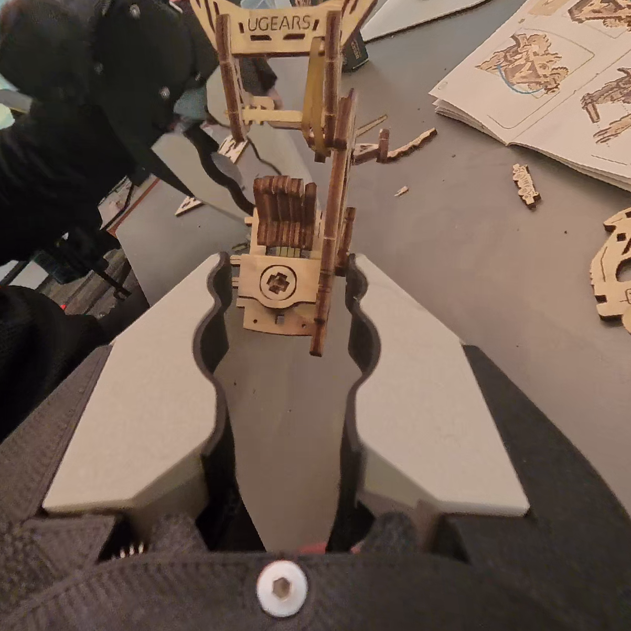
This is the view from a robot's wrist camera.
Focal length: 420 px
Tell me the distance from the viewpoint to point x=80, y=211. Give it in cm. -> 36.6 cm
Estimate the distance from the camera to point x=496, y=257. Give it in cm. -> 19.5 cm
What distance is there between point x=620, y=126 and point x=517, y=112 in cm? -> 6.4 cm
How far back from the lens is point x=620, y=126 in cm? -> 18.3 cm
